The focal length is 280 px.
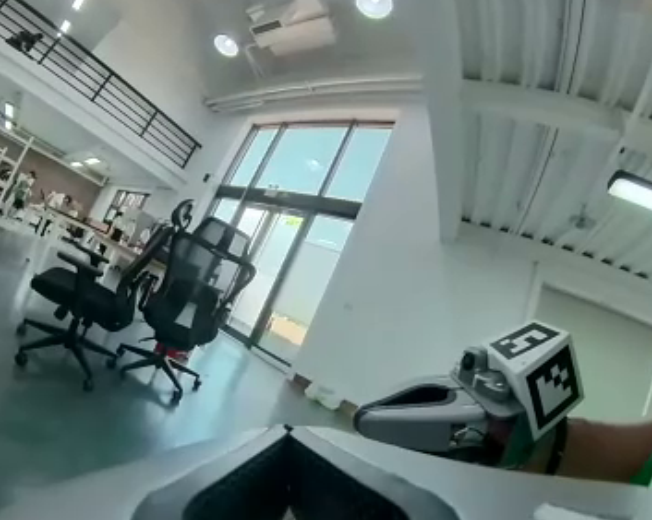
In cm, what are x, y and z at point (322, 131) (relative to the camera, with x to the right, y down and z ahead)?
(-3.4, -249.9, 525.7)

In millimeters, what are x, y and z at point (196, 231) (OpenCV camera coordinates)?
(-691, -165, 1405)

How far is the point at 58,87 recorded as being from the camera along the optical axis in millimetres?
3054

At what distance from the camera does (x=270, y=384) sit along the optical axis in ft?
9.106

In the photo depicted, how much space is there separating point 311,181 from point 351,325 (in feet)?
8.933

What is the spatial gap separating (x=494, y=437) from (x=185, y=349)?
1.671 metres

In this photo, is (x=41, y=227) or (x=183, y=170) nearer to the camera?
(x=41, y=227)

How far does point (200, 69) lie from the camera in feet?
18.285

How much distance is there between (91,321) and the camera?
3.934 ft

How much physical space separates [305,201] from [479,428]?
4.659 meters

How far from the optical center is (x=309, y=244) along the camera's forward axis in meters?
4.424

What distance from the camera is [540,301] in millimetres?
2763

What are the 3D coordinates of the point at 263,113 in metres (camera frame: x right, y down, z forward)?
(-1.281, -3.205, 5.641)

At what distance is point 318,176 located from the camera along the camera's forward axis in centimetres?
486.4

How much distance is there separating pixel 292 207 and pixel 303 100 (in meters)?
2.329

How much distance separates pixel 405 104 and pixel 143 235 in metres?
4.313

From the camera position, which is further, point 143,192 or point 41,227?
point 143,192

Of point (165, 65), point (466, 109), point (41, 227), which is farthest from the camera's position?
point (165, 65)

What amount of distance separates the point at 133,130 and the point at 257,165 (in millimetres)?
2705

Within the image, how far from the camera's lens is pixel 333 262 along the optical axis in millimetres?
4137

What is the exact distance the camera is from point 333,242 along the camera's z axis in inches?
168.04

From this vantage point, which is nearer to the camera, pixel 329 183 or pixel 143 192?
pixel 329 183

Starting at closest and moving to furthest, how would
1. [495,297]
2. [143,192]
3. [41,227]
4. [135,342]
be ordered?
[135,342]
[495,297]
[41,227]
[143,192]
